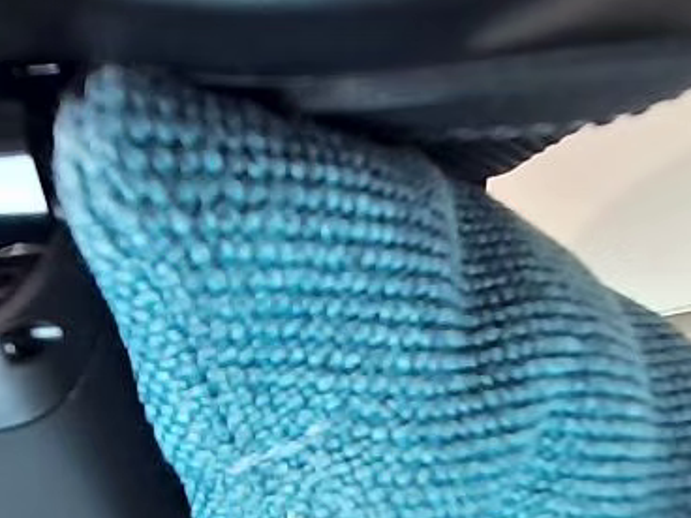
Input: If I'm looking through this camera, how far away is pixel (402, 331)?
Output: Roughly 5.5 cm.
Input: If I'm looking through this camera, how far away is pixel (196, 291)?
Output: Roughly 5.0 cm.
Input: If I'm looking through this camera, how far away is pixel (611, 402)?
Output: Roughly 6.1 cm.
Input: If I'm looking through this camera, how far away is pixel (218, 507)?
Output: Roughly 5.3 cm.
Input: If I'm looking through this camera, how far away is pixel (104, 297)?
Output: Roughly 5.2 cm.
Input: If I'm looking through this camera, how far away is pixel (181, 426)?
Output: Roughly 5.3 cm.
